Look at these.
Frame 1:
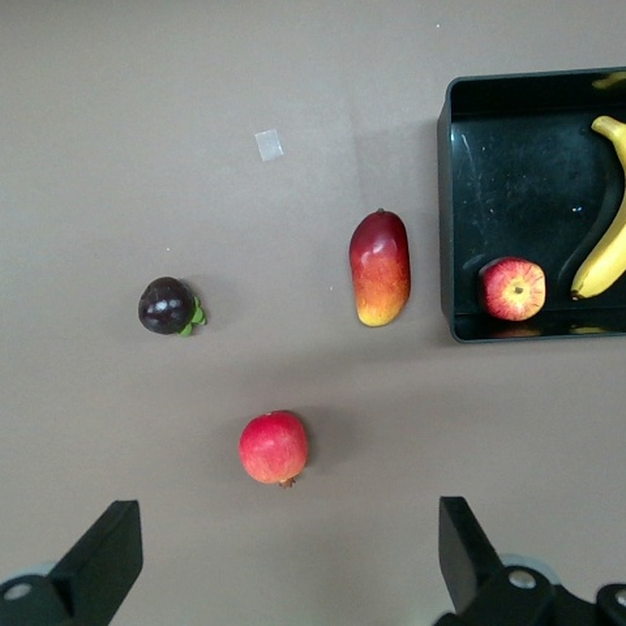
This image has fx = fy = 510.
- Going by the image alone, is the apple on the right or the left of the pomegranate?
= right
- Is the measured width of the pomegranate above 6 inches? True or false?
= false
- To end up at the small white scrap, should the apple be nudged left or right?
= left
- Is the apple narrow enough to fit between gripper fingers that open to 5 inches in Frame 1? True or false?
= true
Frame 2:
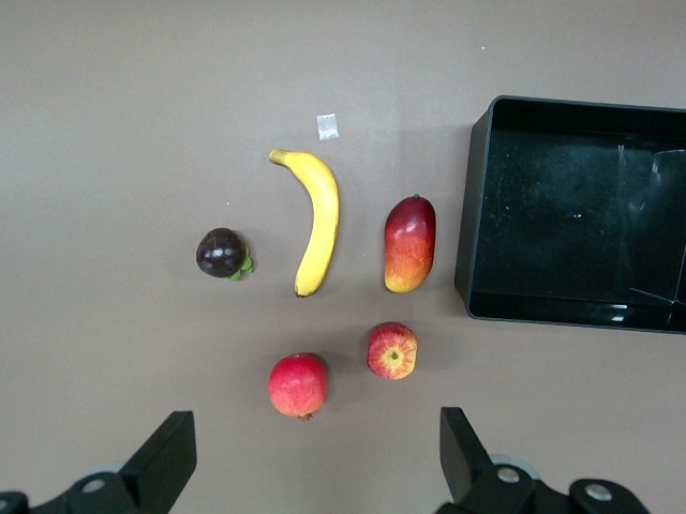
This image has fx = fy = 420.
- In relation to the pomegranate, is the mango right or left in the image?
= right
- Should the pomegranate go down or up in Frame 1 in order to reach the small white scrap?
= up
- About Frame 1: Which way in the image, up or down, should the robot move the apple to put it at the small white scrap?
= up
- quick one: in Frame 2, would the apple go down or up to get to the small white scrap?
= up
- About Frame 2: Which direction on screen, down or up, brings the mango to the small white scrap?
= up
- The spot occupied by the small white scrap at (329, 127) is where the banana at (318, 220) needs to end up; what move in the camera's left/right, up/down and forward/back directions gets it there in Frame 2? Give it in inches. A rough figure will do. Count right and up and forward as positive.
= (0, 5, 1)
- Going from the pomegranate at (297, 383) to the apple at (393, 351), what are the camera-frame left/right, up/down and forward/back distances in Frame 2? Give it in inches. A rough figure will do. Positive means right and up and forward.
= (5, 2, 0)
